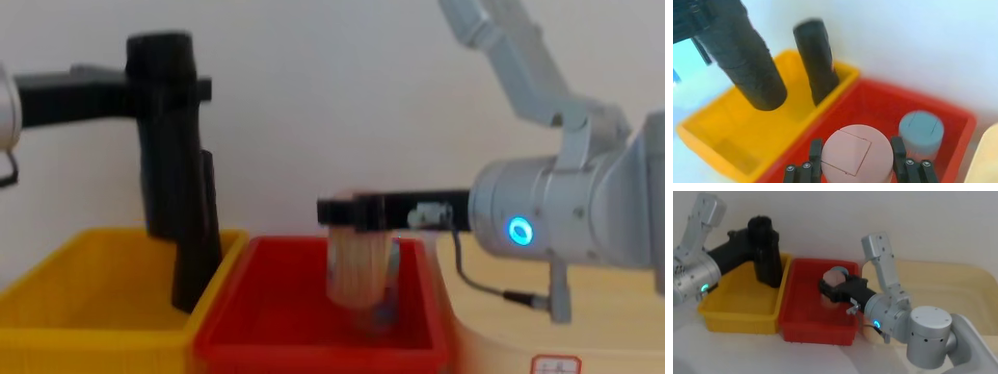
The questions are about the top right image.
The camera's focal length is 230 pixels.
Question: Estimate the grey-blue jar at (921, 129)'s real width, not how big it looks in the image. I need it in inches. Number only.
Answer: 2.0

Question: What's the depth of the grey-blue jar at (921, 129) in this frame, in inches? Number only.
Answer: 10.2

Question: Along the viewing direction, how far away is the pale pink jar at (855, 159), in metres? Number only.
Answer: 0.142

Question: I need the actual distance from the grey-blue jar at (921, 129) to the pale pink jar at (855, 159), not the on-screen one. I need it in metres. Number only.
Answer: 0.141

